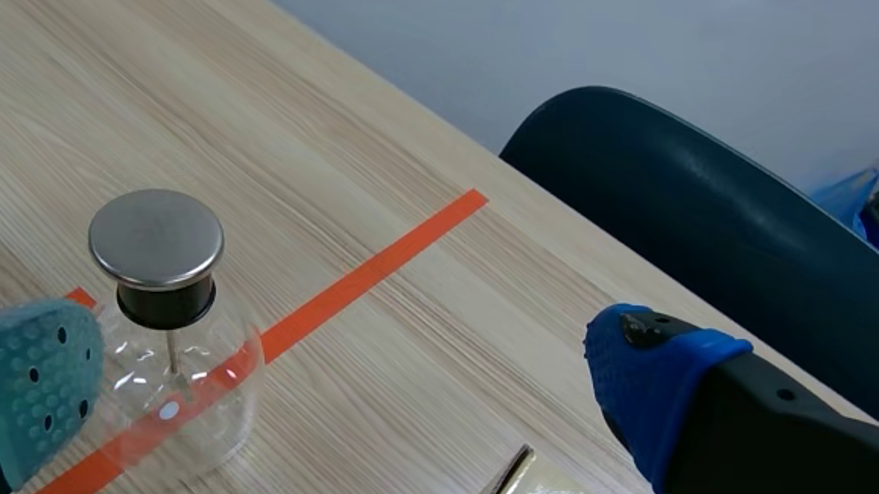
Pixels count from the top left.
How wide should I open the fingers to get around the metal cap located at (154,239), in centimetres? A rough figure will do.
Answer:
5
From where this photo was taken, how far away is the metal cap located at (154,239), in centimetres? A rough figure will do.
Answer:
23
